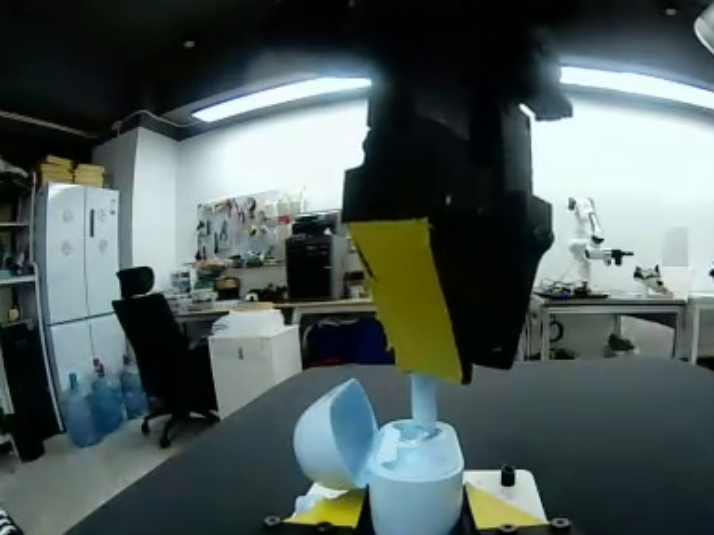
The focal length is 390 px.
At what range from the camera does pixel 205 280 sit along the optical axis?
11.431 feet

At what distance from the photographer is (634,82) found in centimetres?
227.1

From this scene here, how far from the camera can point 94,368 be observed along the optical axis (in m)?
2.640

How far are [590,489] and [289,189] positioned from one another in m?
3.400

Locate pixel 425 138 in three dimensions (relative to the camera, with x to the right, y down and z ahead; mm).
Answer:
(12, -25, 72)

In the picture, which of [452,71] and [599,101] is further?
[599,101]

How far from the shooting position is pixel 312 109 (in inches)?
134.85

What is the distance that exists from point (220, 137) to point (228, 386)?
2.569 meters

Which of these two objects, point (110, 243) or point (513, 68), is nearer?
point (513, 68)

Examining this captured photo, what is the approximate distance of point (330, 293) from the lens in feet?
8.901

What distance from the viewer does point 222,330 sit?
2.209 meters

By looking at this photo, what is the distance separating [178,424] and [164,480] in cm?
261.9

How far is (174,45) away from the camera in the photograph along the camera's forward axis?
301.0cm

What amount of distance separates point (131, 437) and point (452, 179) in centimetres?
291.6

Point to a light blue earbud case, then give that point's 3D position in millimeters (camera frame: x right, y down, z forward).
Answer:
[414, 502], at (12, 55, 80)

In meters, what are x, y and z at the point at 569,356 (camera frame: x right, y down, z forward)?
(1.549, 0.622, 2.524)

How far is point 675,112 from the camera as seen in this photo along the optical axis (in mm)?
2516

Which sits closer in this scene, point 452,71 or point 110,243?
point 452,71
